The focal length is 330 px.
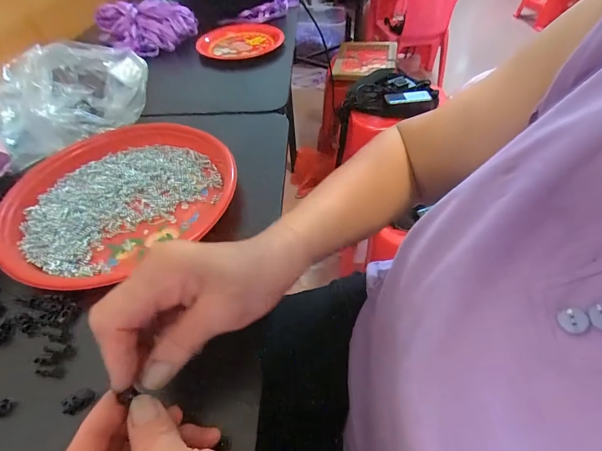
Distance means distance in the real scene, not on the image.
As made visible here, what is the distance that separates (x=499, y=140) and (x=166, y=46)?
24.15 inches

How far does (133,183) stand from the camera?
0.374 meters

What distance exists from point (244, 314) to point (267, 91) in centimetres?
60.9

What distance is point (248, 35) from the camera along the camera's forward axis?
0.665 m

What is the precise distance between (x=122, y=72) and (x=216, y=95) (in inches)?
9.84

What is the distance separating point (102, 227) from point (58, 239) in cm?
4.0

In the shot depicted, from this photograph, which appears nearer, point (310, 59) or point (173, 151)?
point (173, 151)

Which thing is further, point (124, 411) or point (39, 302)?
point (39, 302)

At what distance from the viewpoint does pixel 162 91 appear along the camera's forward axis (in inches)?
26.66

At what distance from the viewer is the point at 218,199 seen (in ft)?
1.167

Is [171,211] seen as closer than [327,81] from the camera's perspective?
Yes

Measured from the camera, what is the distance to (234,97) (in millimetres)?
703

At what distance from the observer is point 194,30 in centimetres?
68.0

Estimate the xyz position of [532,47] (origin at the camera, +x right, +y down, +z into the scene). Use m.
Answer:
(0.172, -0.132, 0.243)

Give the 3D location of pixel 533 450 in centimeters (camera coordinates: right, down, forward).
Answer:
(10.4, 10.1, 14.6)

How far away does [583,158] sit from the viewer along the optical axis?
0.525ft

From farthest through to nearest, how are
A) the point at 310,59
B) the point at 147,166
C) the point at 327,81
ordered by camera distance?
the point at 310,59
the point at 327,81
the point at 147,166

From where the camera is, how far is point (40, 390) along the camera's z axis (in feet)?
0.797

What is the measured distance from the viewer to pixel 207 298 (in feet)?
0.627

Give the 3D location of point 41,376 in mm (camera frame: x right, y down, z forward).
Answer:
(-197, 115, 248)

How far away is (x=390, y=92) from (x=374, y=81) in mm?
65

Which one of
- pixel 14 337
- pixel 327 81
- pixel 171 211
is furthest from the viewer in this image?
pixel 327 81

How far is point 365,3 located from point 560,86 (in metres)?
2.493
